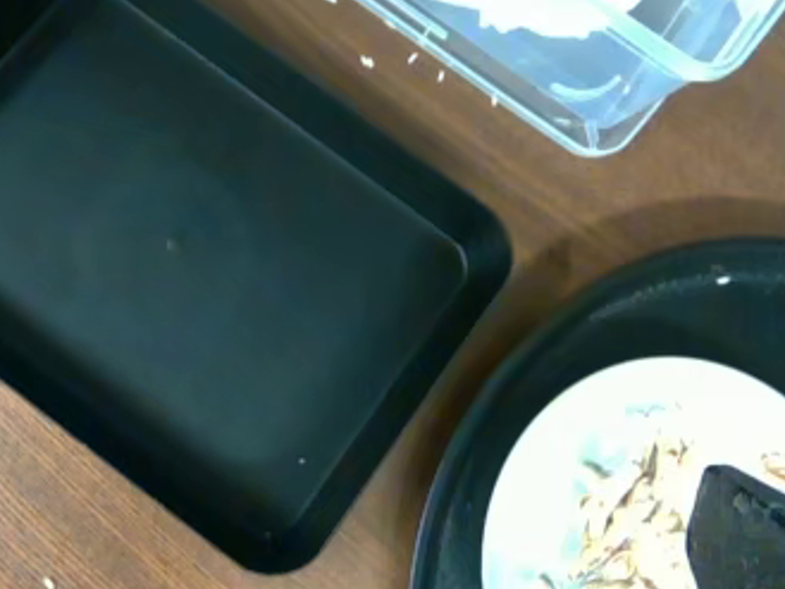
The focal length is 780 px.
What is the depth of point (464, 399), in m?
0.372
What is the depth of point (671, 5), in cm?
42.2
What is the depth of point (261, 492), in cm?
35.4
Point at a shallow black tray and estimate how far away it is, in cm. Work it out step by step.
Position in the image: (99, 187)
Opposite edges: (33, 401), (285, 65)
Apparent span = √((285 − 33)² + (401 − 65)²) = 420 px
Real span ≈ 19.8 cm
Depth = focal length × real span / apparent span = 780 × 19.8 / 420 = 36.8 cm
